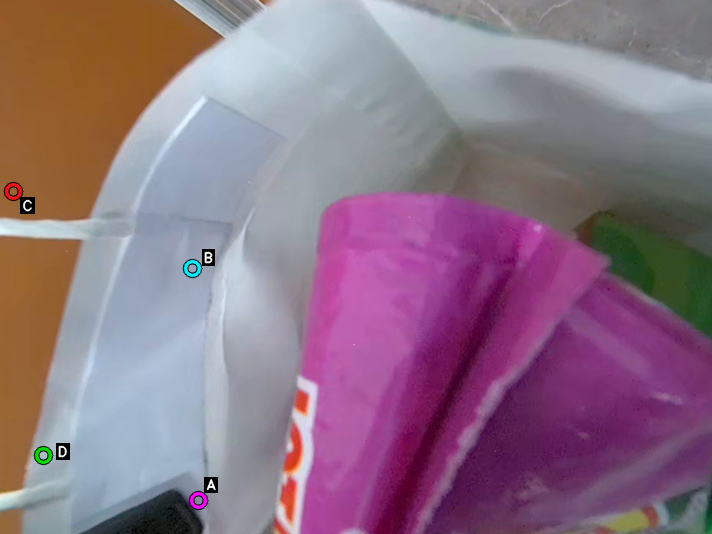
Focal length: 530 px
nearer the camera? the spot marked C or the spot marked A Comparing how far the spot marked C and the spot marked A are from the camera, the nearer is the spot marked A.
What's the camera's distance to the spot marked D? The spot marked D has a depth from the camera of 5.0 inches.
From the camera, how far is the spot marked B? From the viewpoint of this photo, the spot marked B is 5.8 inches away.
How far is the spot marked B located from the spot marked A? The distance separating the spot marked B and the spot marked A is roughly 2.6 inches.
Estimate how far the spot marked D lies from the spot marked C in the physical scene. From the spot marked C to the spot marked D it is 17.2 inches.
